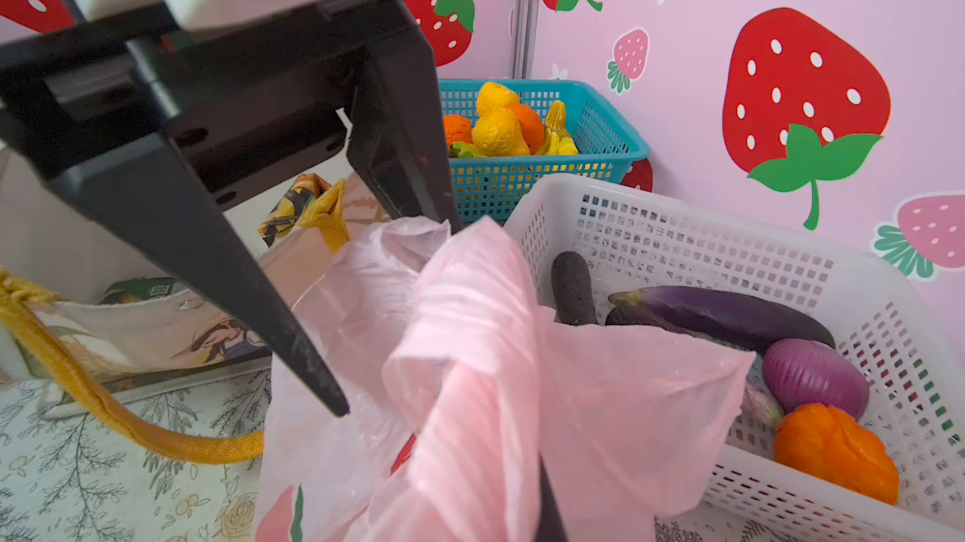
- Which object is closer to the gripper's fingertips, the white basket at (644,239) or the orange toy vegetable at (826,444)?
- the orange toy vegetable
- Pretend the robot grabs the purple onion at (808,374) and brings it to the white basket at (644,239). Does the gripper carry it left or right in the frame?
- left
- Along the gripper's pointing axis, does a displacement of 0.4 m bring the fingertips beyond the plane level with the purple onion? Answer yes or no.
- yes
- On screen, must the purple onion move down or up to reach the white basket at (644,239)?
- up
